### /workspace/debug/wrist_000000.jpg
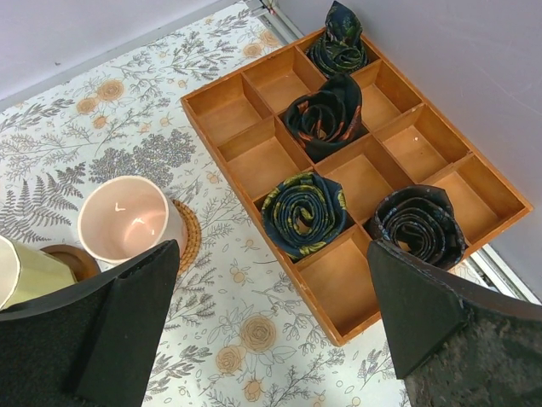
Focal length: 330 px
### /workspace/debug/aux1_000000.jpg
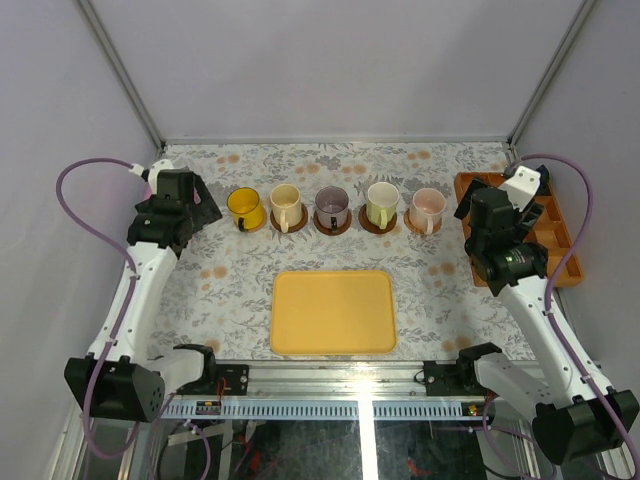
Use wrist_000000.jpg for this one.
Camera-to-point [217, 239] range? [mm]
Close to 405mm.
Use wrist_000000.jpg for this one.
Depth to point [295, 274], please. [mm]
338mm.
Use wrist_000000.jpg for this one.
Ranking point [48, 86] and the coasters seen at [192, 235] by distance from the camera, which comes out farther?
My answer is point [48, 86].
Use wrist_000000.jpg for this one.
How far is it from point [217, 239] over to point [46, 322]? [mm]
Best guess: 341mm.
